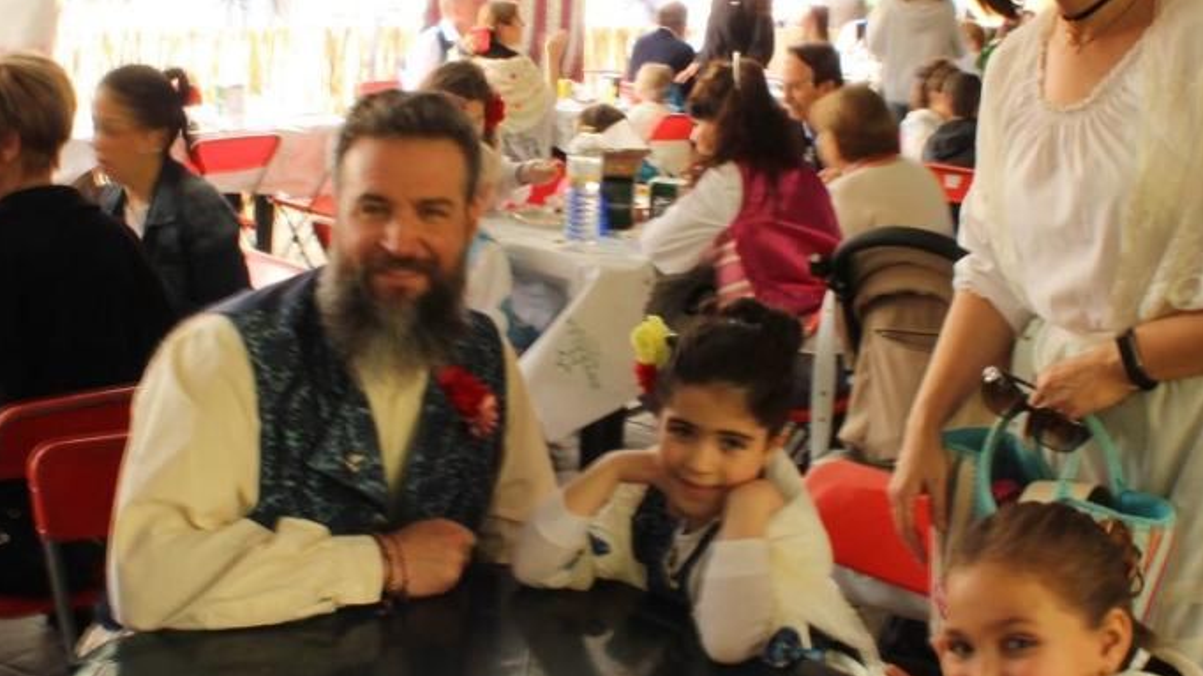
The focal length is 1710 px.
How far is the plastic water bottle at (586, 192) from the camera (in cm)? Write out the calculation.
Edges: (584, 154), (584, 241)
Real size ≈ 26.3 cm
Size in the image = 241 - 154 = 87 px
Depth = focal length * real size / size in the image = 1710 * 26.3 / 87 = 516.9 cm
